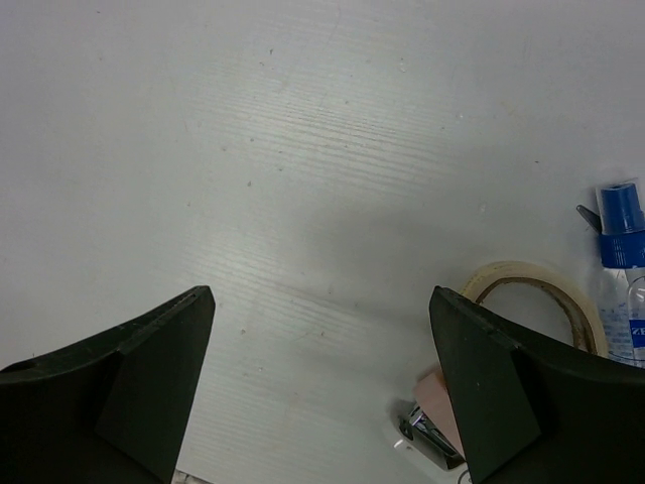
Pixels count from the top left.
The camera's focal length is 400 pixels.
Looking from the bottom of the picture upward, is the small stapler at <430, 427> seen earlier than the tape roll at <524, 292>?
a) no
b) yes
b
For a loop over y counting up from 0 in top-left-origin pixel coordinates, which is reached first, the tape roll at <524, 292> or the small stapler at <430, 427>?
a) the tape roll
b) the small stapler
a
Would a block dropped immediately to the image-right of the blue-capped bottle at <620, 262> crowd the space between the blue-capped bottle at <620, 262> and the small stapler at <430, 427>?
a) no
b) yes
a
If the small stapler at <430, 427> were turned to face the blue-capped bottle at <620, 262>, would it be facing to the right or left in the photo?
a) right
b) left
a
